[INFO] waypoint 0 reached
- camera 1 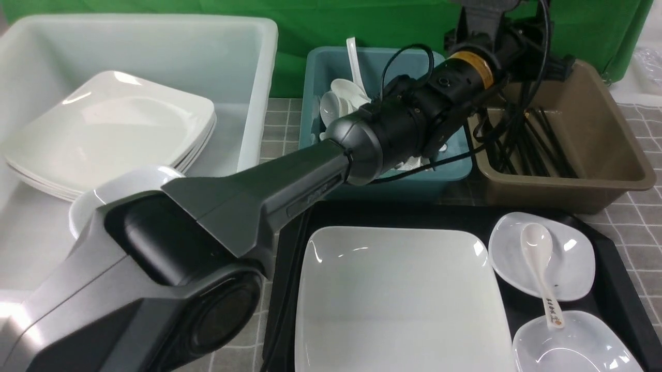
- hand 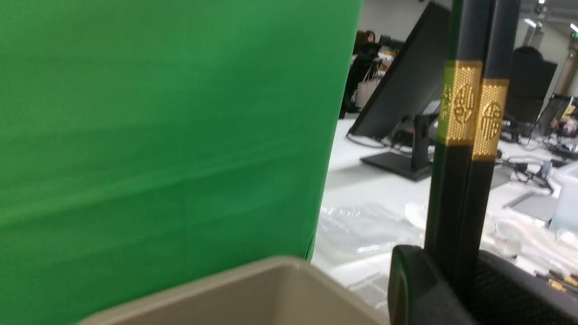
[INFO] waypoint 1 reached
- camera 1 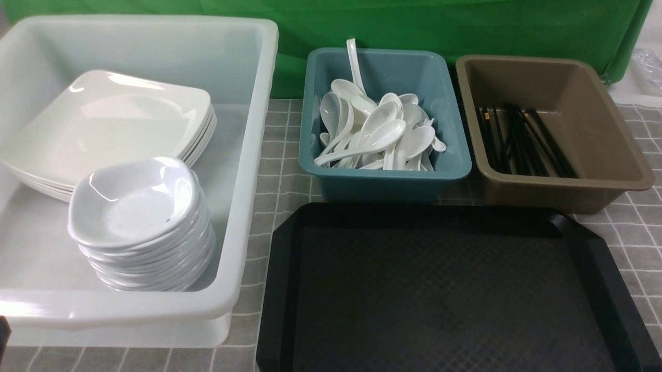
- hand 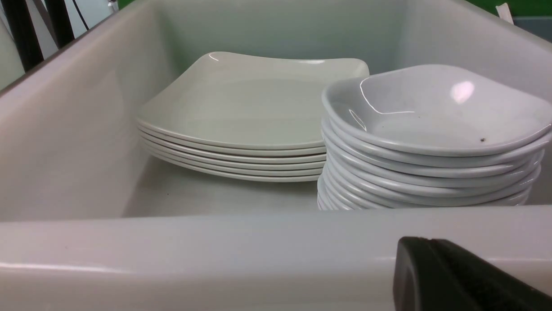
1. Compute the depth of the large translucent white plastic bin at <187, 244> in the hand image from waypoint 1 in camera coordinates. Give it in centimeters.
roughly 13.7 centimetres
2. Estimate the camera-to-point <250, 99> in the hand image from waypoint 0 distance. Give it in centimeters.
roughly 32.8 centimetres
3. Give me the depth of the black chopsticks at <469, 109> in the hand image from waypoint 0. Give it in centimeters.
roughly 9.0 centimetres
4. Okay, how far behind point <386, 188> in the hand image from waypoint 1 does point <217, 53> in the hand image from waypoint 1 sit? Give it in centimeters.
roughly 35.6 centimetres
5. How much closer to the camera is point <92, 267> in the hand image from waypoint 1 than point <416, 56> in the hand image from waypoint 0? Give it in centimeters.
72.1 centimetres
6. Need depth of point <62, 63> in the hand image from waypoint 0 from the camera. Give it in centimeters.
roughly 22.2 centimetres
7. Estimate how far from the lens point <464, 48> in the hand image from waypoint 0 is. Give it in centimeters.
roughly 8.7 centimetres
